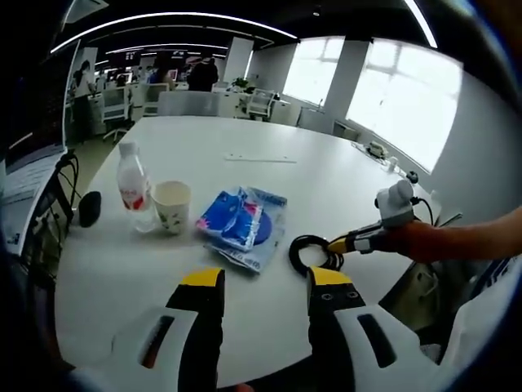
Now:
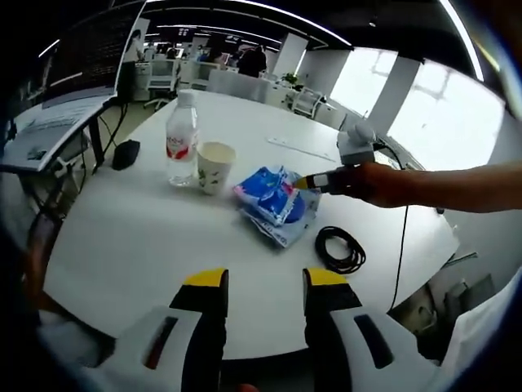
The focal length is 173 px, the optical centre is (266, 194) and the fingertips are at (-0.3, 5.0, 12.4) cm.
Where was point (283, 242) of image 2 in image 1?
[256, 267]
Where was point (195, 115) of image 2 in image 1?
[140, 163]
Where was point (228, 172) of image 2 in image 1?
[188, 210]
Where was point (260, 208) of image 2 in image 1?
[226, 239]
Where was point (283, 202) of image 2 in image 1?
[248, 224]
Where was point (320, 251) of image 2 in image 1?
[296, 264]
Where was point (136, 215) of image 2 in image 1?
[114, 270]
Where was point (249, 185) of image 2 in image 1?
[212, 216]
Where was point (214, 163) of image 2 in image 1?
[171, 206]
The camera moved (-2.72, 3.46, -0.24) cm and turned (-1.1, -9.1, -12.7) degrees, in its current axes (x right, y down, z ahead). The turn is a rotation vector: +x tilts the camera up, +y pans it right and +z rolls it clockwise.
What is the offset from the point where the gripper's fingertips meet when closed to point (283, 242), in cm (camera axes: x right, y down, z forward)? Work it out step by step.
Match in image 1: (256, 267)
Lens distortion: too large to triangulate
Estimated depth: about 26.5 cm
Right of the camera: about 2.7 cm
Down from the camera: about 7.6 cm
From the fingertips = (right, down, depth) - fingertips = (2.7, 7.6, 26.5) - (-0.3, 5.0, 12.4) = (3.0, 2.6, 14.1) cm
Would closing now pinch that exact spot? no
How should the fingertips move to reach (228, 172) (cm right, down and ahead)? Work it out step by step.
Match in image 1: (188, 210)
Lens distortion: small
Without the rotation = (188, 210) rotated by (1.1, 9.1, 12.7) degrees = (218, 192)
Parallax in y = 192 - 172 = 20 px
Pixels from centre = 192 - 194 = -2 px
Depth = (focal length * move down - pixels from centre * move ahead) / parallax = (173 * 3.46 - (-2) * (-0.24)) / 20 = (598.58 - 0.48) / 20 = 598.1 / 20 = 29.9 cm
Right of the camera = (x - centre x) * depth / focal length = (228 - 266) * 29.9 / 173 = -6.6 cm
Down from the camera = (y - centre y) * depth / focal length = (172 - 194) * 29.9 / 173 = -3.8 cm
From the fingertips = (right, down, depth) - fingertips = (-6.6, -3.8, 29.9) - (-0.3, 5.0, 12.4) = (-6.3, -8.8, 17.5) cm
Would closing now pinch that exact spot? no
